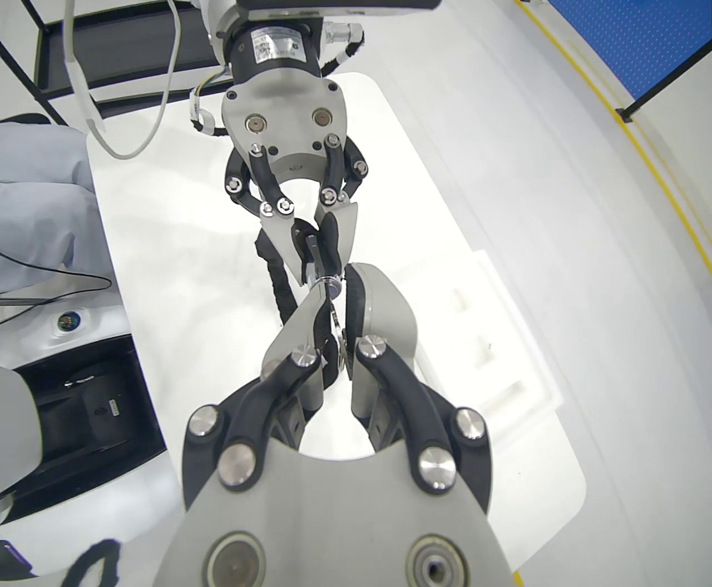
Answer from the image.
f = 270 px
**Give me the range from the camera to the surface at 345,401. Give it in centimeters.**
41.6

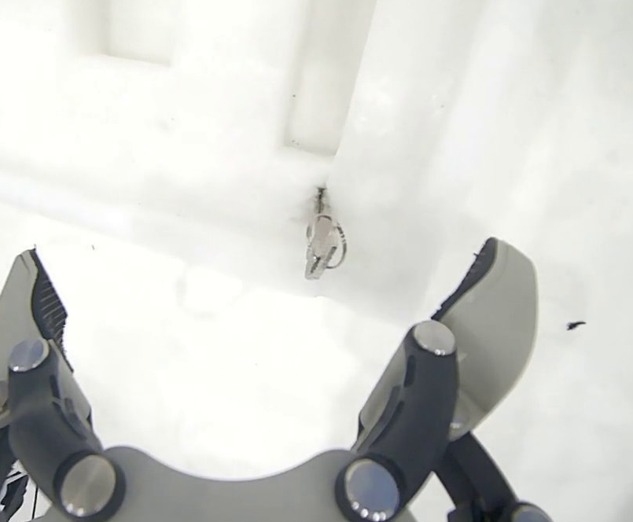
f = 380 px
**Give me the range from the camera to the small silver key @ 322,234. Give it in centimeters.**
14.9

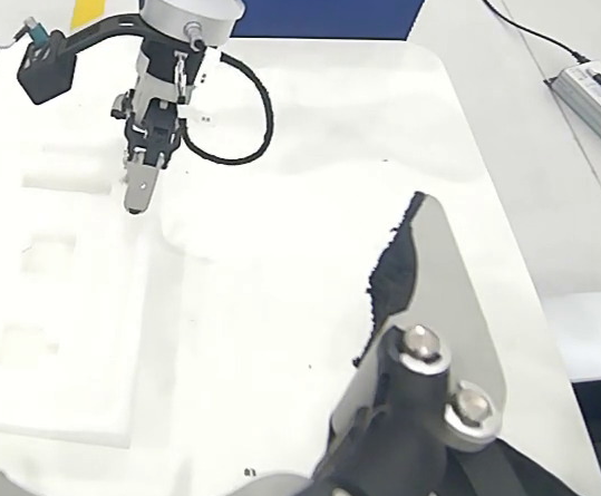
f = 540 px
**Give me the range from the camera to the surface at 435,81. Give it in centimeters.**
73.8

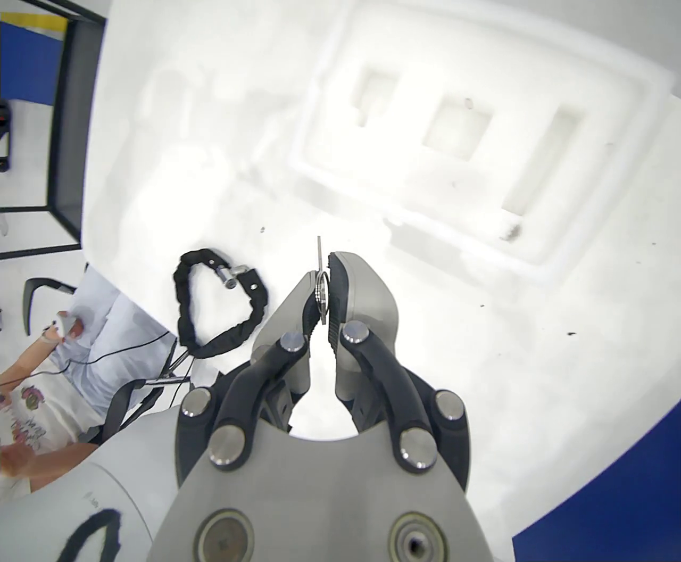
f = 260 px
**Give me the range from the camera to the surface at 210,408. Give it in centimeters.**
7.0

